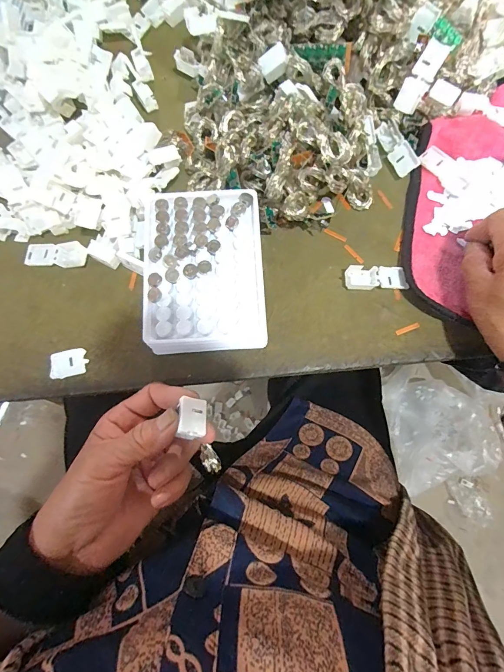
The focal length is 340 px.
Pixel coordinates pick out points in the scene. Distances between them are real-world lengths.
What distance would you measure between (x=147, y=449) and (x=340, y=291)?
7.87 inches

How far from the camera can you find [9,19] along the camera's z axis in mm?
311

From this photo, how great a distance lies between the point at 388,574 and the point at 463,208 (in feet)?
1.02

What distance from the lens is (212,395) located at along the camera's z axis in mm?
967

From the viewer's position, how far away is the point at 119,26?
1.180 feet

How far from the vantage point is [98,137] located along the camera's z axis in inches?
12.42

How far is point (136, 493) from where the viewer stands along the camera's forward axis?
250 millimetres

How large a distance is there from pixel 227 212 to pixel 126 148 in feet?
0.39

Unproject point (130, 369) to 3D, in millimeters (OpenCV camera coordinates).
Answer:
(-100, 27, 281)

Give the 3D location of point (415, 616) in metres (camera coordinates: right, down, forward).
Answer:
(0.102, 0.174, 0.213)

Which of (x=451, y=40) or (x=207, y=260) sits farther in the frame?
(x=451, y=40)

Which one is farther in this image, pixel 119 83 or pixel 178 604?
pixel 119 83

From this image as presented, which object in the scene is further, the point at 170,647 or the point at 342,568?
the point at 342,568

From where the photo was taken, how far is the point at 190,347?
26.7 centimetres

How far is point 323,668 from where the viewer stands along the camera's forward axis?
16.6 cm

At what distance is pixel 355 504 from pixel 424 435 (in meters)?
0.55

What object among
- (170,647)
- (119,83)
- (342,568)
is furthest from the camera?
(119,83)

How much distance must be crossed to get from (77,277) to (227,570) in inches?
10.23

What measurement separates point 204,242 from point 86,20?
11.16 inches

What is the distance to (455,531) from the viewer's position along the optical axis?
0.89 metres

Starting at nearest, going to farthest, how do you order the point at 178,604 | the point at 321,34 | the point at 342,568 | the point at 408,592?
the point at 178,604 < the point at 408,592 < the point at 342,568 < the point at 321,34

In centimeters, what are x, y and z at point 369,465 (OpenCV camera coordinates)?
(13.6, 15.0, 39.5)

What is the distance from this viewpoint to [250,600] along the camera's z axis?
20.8cm
